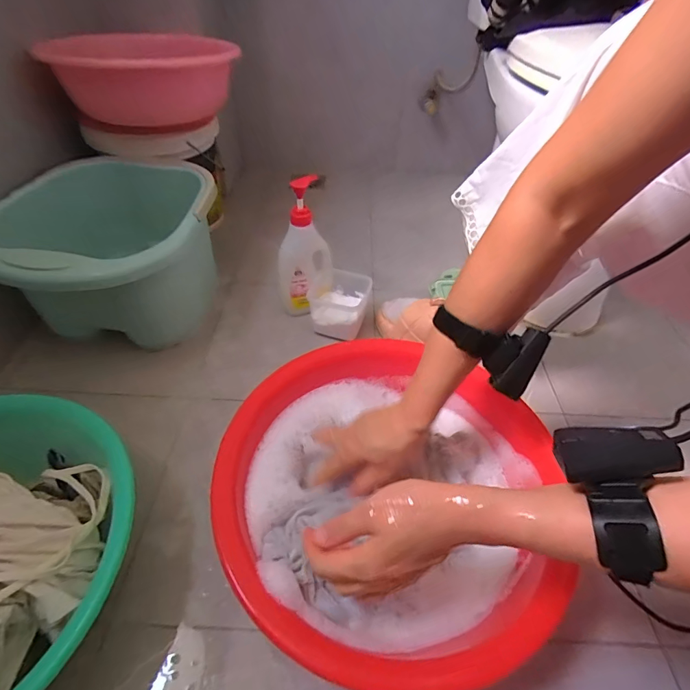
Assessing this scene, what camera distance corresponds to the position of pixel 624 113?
0.24m

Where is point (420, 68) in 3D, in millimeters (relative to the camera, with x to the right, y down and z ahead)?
(215, -792, 1153)

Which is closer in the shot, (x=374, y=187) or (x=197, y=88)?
(x=197, y=88)

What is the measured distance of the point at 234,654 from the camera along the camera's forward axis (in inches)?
16.46

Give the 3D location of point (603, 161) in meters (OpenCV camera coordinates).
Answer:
(0.170, -0.121, 0.264)

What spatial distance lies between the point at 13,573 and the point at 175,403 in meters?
0.29

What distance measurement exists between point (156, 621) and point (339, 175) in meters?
1.20

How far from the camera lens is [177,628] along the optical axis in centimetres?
43.1

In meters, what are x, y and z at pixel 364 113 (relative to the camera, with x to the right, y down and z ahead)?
(0.059, -0.696, 1.208)

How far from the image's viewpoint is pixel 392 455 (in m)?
0.43

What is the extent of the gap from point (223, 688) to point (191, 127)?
845 mm

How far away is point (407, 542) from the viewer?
0.980 ft

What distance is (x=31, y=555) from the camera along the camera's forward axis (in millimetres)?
375

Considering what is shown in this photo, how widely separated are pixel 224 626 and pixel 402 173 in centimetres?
123.0

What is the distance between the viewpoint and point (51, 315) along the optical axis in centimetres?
64.3

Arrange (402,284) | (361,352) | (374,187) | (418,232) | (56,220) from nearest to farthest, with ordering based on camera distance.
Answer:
1. (361,352)
2. (56,220)
3. (402,284)
4. (418,232)
5. (374,187)

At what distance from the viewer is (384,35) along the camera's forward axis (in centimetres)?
100.3

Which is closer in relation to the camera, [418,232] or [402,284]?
[402,284]

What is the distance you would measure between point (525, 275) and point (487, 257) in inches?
1.38

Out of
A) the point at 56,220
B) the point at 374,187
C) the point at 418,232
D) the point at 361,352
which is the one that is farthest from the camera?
the point at 374,187

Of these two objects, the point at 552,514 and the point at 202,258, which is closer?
the point at 552,514

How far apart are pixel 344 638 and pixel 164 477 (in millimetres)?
321

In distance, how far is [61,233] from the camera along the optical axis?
0.74 m
